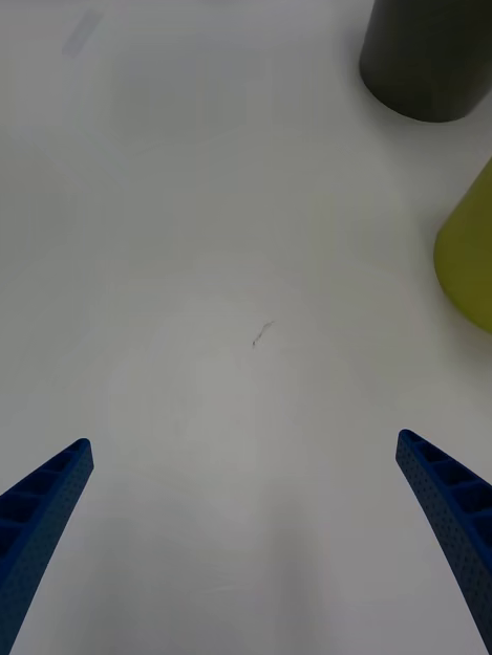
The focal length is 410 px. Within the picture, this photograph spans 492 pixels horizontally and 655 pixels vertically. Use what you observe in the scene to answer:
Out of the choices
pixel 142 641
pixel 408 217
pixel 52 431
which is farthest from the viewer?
pixel 408 217

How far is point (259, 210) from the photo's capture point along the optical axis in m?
0.412

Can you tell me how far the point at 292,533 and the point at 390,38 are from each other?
0.494 meters

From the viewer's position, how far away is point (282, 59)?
0.497 m

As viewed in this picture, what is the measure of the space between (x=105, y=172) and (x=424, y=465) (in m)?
0.385

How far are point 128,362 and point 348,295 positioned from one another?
0.207m

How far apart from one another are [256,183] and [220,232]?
71 millimetres

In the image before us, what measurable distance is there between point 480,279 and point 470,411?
4.56 inches

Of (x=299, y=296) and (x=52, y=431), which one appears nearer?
(x=52, y=431)

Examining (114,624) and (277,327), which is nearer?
(114,624)

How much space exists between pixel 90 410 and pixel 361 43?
55.2 centimetres

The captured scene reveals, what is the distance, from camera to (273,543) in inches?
11.71

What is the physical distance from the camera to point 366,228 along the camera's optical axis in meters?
0.420

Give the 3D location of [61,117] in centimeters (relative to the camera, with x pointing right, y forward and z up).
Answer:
(-19.2, 42.3, 21.8)

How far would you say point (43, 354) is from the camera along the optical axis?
0.328 m

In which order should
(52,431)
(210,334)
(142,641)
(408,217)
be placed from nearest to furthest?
(142,641) < (52,431) < (210,334) < (408,217)

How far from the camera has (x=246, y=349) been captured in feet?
1.159

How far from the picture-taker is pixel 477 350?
38.6 centimetres

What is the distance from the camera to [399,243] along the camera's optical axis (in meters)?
0.419

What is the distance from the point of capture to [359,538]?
0.306 m

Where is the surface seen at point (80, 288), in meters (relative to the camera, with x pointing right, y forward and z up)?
(-0.143, 0.354, 0.034)

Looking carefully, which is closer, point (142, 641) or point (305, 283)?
point (142, 641)

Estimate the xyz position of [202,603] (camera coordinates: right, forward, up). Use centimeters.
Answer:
(-2.9, 27.6, -18.8)
